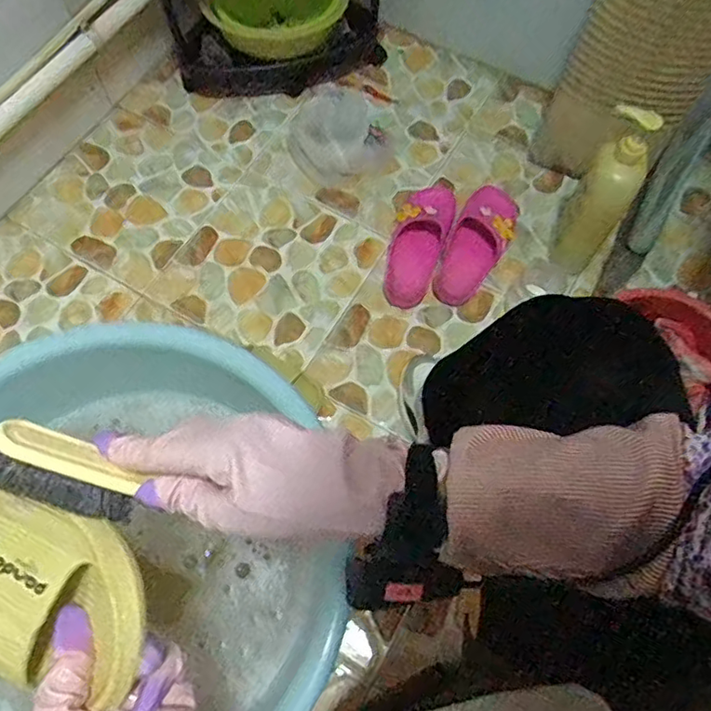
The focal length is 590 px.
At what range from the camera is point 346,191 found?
1037 millimetres

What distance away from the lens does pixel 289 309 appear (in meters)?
0.947

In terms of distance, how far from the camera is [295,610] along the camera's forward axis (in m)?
0.590

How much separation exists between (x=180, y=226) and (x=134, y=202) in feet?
0.313

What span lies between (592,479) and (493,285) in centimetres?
63.2

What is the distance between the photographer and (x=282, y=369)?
0.890 m

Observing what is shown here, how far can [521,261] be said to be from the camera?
0.941m

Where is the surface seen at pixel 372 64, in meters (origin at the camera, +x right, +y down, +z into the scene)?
(0.032, -0.533, 1.090)

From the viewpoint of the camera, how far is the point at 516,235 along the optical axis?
3.114 ft

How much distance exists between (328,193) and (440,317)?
0.307m

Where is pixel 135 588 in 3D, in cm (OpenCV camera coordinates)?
(-12.7, 13.5, 34.3)

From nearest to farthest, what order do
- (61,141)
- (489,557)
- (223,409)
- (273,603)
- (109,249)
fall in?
(489,557), (273,603), (223,409), (109,249), (61,141)

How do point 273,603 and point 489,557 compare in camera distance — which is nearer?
point 489,557

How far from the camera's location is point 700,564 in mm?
304

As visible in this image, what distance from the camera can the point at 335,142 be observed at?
102.1 cm

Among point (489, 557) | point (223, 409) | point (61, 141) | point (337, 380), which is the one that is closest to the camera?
point (489, 557)

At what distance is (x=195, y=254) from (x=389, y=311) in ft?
1.106

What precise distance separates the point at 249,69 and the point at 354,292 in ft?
1.541

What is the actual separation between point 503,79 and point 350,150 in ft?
0.964

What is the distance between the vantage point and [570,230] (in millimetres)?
923

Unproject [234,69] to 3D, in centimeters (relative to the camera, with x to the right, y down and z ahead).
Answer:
(-21.7, -51.5, 107.0)

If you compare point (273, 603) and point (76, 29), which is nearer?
point (273, 603)
